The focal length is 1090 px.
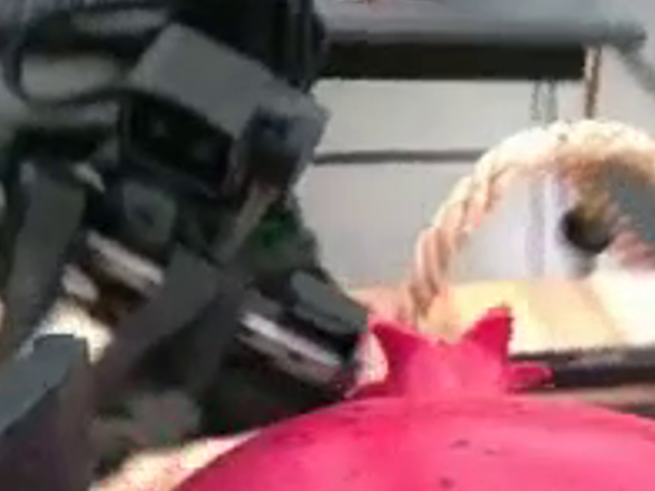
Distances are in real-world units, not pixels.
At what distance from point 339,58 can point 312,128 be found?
0.493m

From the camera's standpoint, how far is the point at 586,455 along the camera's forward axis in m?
0.082

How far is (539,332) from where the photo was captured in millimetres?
736

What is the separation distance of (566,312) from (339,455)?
69.6cm

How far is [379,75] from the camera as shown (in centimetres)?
88.4

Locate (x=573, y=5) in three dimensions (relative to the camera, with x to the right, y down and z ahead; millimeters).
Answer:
(211, -207, 911)

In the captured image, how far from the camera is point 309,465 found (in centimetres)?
8.2

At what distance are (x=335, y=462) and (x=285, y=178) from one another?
305 mm

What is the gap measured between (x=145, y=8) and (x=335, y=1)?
495mm

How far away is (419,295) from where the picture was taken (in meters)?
0.304

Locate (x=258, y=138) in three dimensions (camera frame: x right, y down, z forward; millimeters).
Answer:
(-24, -38, 378)

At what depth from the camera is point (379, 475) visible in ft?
0.262

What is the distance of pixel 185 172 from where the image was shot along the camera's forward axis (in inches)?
15.66

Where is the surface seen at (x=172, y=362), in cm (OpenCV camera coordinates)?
(-5.4, 4.0, 38.0)

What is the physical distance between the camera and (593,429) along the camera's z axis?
8.6 centimetres

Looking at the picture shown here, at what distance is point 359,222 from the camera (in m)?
2.555
